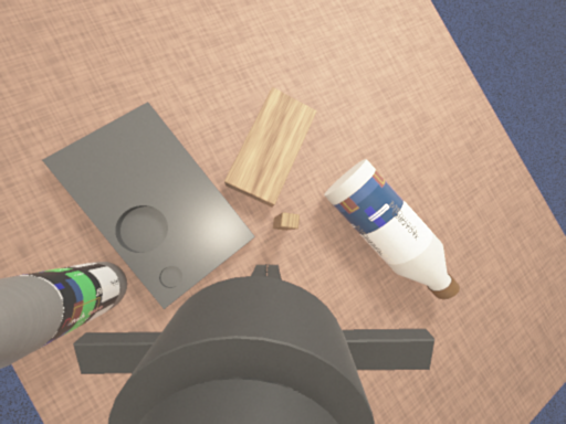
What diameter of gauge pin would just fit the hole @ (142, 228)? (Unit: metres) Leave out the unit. 0.049
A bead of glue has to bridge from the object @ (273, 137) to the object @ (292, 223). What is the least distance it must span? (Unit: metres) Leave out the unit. 0.012
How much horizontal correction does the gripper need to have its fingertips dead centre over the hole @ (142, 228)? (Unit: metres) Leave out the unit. 0.121
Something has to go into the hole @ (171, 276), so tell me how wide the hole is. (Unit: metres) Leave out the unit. 0.022
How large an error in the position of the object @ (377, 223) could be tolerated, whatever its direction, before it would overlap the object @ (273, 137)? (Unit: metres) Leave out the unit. 0.050
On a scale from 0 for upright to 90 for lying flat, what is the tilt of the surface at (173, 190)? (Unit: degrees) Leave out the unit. 90
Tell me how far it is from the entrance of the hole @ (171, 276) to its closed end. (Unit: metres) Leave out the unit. 0.004
